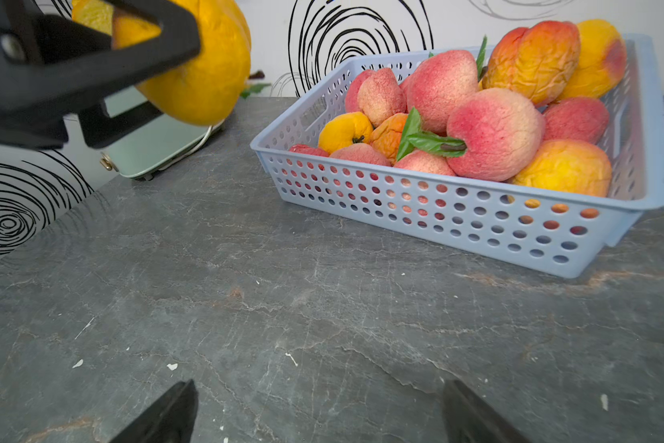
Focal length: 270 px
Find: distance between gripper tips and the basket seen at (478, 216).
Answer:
I estimate 18.8cm.
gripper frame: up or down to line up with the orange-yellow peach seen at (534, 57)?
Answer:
Shift up.
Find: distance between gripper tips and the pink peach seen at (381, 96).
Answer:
I estimate 32.5cm.
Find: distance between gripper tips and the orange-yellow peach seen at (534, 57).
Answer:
I estimate 29.9cm.
